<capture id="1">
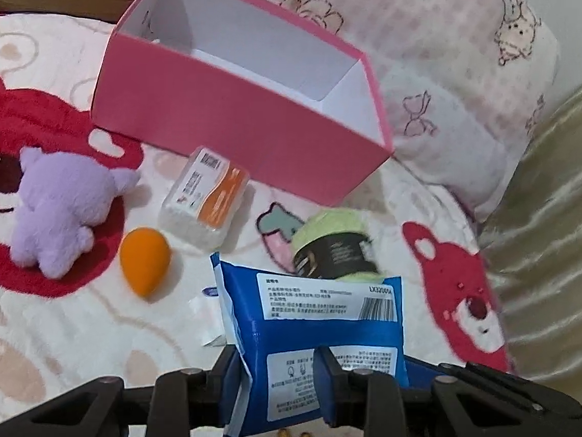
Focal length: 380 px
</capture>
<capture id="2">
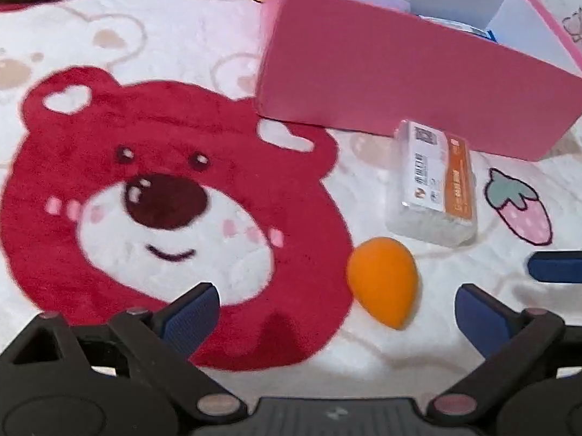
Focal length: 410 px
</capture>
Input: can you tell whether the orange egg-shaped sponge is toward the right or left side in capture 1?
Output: left
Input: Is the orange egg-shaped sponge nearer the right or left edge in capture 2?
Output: right
